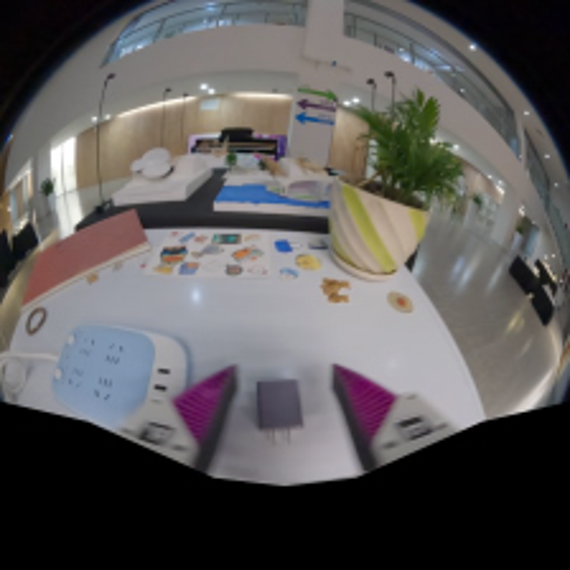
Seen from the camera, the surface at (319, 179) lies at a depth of 0.6 m.
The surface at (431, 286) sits 1.9 m from the camera.
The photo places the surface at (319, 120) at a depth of 2.6 m.
